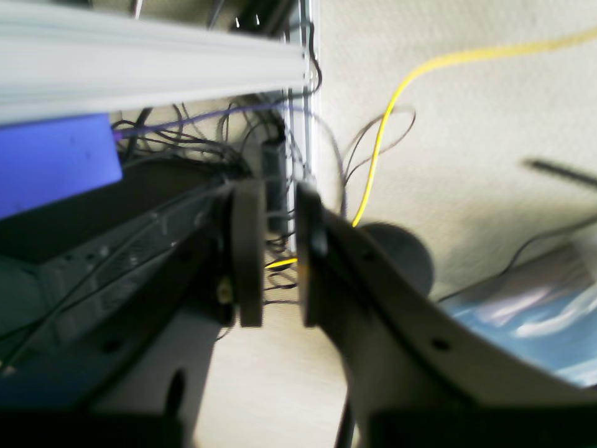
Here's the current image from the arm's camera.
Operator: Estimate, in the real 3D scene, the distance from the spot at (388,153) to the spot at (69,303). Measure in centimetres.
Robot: ~57 centimetres.
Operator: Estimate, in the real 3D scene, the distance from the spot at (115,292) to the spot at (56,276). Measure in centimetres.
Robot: ~10 centimetres.
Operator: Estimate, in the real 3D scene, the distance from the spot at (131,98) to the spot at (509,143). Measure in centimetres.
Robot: ~59 centimetres.
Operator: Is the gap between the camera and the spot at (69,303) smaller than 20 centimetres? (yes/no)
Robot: No.
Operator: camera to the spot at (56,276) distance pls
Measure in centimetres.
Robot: ~40 centimetres.
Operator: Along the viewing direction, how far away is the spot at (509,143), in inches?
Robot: ~23 inches.
